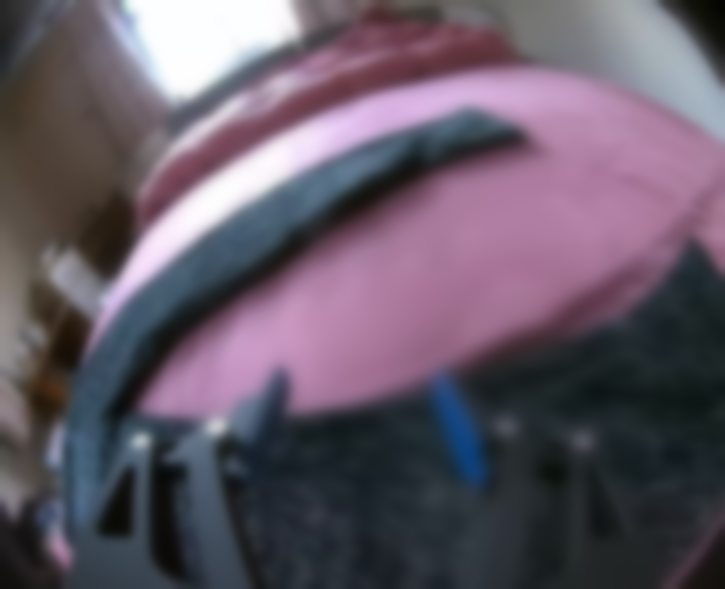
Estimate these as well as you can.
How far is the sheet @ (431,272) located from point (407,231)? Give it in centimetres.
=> 4.9 centimetres or so.
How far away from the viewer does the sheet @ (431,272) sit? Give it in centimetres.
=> I'd say 17.1 centimetres.
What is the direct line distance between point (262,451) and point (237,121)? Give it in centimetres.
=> That's roughly 102.0 centimetres.
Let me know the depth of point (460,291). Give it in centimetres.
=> Depth: 15.5 centimetres.
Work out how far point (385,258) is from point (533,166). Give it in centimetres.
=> Just about 17.5 centimetres.
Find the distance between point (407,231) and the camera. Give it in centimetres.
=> Roughly 20.4 centimetres from the viewpoint.
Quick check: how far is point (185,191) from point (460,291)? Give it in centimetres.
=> The distance is about 104.6 centimetres.
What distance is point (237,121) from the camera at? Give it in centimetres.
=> Depth: 73.9 centimetres.
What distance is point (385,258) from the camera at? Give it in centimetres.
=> It's 19.4 centimetres away.
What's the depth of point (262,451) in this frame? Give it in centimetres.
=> Estimated at 7.6 centimetres.
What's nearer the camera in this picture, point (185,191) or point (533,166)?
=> The nearer one is point (533,166).
